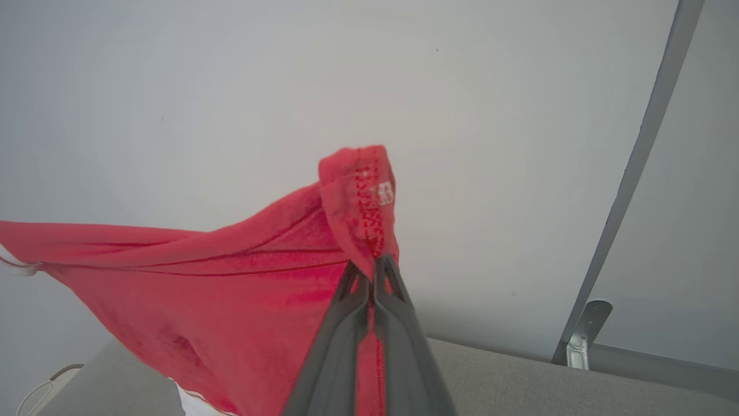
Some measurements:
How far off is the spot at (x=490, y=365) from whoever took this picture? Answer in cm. I'd estimate 38.4 cm.
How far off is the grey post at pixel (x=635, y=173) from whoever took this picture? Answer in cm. I'd estimate 35.7 cm.
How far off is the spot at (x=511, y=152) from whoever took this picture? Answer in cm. I'd estimate 38.5 cm.
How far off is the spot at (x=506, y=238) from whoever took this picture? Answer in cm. I'd estimate 46.1 cm.
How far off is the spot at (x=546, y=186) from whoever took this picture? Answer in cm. I'd estimate 39.9 cm.
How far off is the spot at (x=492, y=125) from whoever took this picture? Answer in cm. I'd estimate 37.4 cm.
